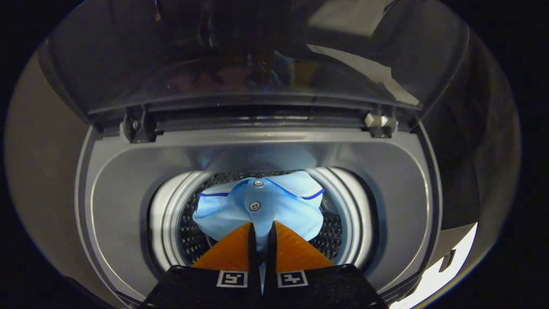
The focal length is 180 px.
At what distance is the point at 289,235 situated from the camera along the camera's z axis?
0.122 meters

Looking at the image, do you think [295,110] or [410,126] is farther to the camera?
[410,126]

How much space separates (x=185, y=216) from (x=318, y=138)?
171 mm

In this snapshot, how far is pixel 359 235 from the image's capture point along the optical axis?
0.611 ft

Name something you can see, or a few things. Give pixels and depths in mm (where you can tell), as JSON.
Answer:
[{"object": "light blue shirt", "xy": [261, 203]}, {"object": "top-loading washing machine", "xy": [261, 152]}, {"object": "drum", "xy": [166, 217], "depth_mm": 165}]

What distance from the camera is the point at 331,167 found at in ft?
0.691

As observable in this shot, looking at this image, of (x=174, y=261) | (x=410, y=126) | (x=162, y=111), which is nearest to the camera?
(x=162, y=111)

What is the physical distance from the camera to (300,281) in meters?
0.062

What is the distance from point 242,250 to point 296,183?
10.7 centimetres

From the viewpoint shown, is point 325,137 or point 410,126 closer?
point 325,137

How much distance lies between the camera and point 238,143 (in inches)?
5.06

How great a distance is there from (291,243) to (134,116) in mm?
164

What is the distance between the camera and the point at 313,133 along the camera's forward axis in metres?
0.140

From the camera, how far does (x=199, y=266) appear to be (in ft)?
0.245

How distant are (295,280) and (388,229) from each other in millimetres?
172

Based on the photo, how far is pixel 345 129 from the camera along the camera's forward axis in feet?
0.488

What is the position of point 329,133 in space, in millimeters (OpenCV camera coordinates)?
(46, -20, 143)

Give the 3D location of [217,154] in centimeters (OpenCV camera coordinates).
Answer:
(-4.7, 0.0, 14.1)
